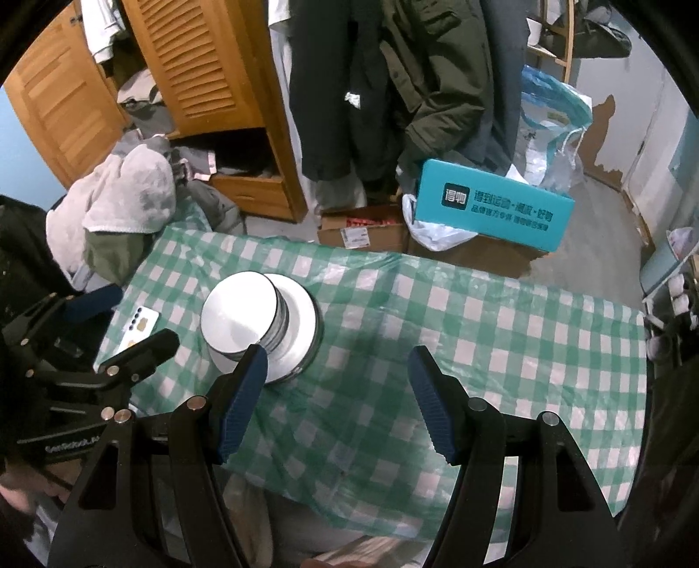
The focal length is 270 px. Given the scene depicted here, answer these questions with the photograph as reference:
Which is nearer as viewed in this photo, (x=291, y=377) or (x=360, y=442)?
(x=360, y=442)

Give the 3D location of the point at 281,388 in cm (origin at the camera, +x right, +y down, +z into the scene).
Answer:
(-8.2, 15.1, 35.9)

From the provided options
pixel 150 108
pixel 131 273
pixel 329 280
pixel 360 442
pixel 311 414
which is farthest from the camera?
pixel 150 108

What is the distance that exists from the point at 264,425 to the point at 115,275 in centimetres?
46.8

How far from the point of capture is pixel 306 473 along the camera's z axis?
0.928 feet

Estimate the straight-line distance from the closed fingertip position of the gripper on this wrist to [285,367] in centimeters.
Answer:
22.7

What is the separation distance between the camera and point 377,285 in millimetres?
405

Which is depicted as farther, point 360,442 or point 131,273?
point 131,273

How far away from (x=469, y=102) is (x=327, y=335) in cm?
44.4

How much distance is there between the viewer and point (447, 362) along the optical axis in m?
0.345

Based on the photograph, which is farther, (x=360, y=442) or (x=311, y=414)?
(x=311, y=414)

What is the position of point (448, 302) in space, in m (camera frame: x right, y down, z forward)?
(0.166, 0.030, 0.383)

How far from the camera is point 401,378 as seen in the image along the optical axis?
0.336 meters

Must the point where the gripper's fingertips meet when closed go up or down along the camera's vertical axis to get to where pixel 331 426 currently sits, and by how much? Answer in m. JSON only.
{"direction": "down", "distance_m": 0.149}

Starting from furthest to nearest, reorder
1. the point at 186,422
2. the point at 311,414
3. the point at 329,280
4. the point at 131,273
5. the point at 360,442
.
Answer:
the point at 131,273 > the point at 329,280 > the point at 311,414 > the point at 360,442 > the point at 186,422

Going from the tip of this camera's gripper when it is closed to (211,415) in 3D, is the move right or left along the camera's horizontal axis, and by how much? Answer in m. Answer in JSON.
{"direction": "left", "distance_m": 0.041}

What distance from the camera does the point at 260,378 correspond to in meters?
0.106

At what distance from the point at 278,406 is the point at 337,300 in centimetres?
18.0

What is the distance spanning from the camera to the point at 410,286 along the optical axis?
39.7 cm

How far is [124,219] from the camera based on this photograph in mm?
422

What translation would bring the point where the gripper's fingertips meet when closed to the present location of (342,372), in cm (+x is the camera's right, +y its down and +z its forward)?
(0.4, 8.5, 22.3)

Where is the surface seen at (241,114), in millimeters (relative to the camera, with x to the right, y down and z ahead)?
(-268, -463, 606)

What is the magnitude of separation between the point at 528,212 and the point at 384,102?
14.04 inches

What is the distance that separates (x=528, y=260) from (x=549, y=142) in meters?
0.300

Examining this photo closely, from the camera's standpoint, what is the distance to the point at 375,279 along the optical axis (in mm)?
411

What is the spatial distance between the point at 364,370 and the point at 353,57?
0.560m

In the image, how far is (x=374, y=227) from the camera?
73.9 cm
